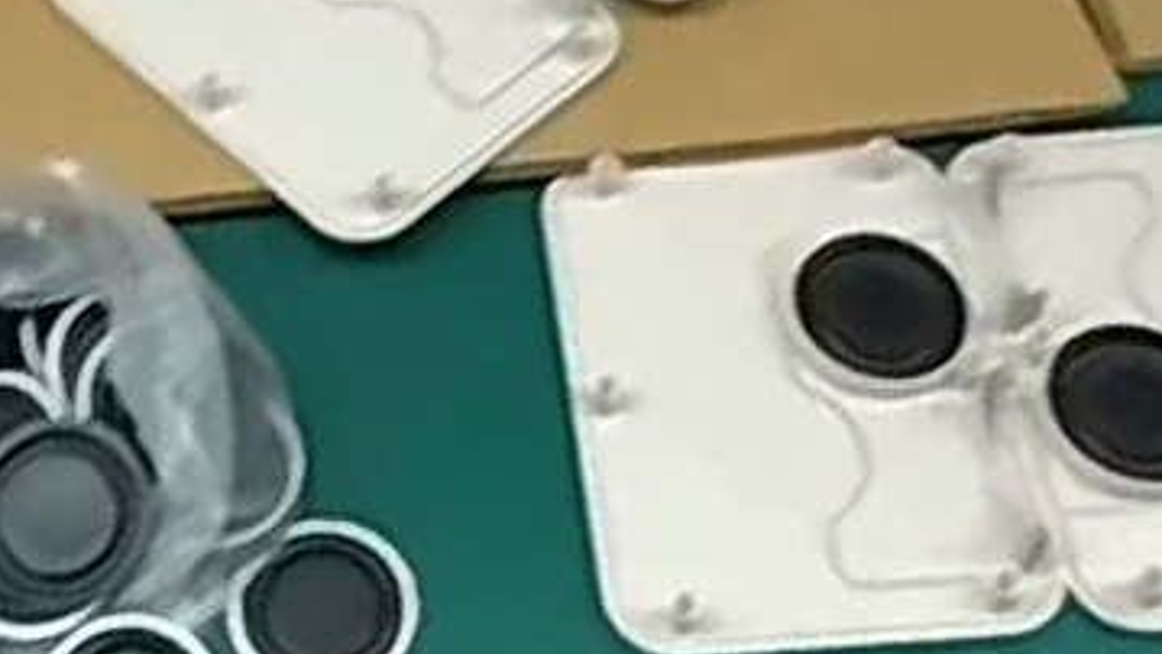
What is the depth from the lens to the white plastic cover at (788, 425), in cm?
47.3
